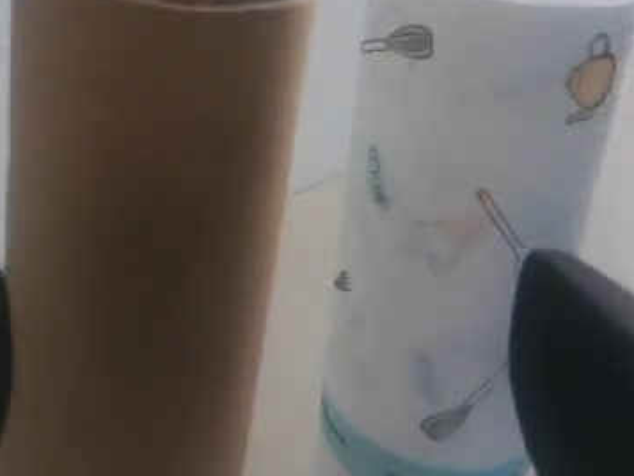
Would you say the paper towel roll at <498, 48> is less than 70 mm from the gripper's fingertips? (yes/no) no
